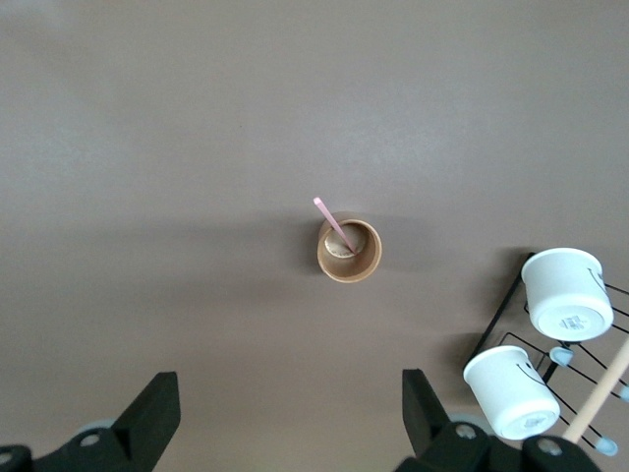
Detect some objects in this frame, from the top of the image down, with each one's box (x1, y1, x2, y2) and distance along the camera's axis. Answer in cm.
1. brown cup: [317, 211, 382, 283]; 57.7 cm
2. white cup: [522, 248, 613, 342]; 44.4 cm
3. black wire rack: [468, 263, 629, 455]; 60.5 cm
4. wooden stick: [563, 337, 629, 443]; 45.8 cm
5. white cup: [463, 345, 560, 440]; 47.4 cm

